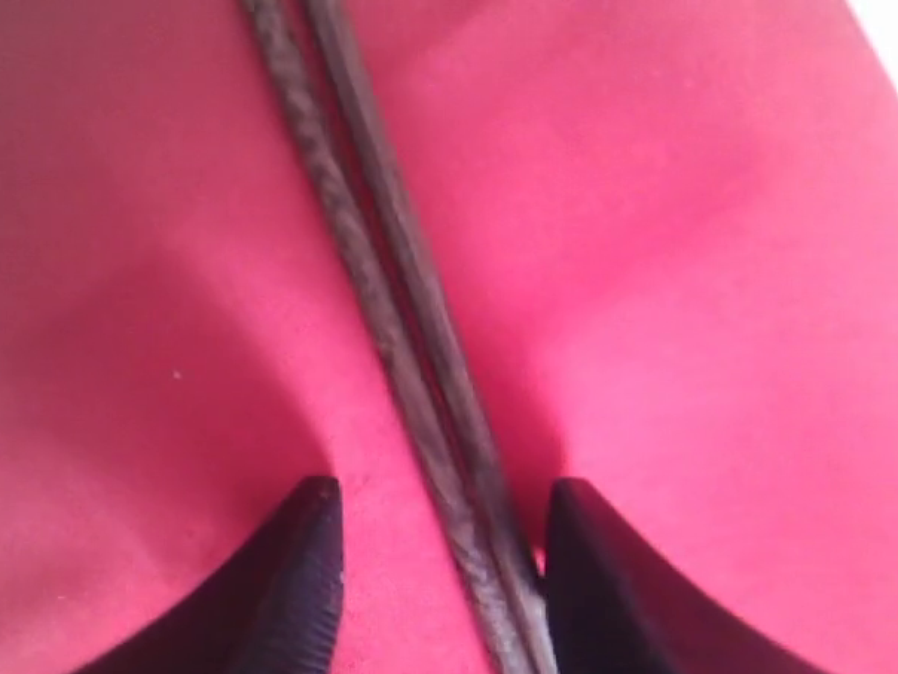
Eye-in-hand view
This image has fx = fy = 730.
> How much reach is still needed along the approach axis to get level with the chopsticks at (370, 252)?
0.7 centimetres.
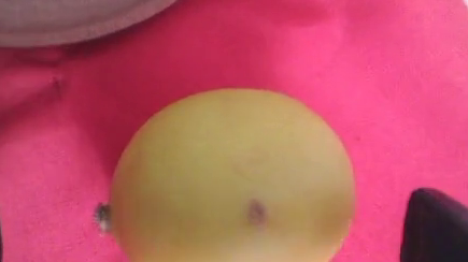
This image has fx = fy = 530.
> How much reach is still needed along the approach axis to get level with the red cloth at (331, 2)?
7.9 centimetres.
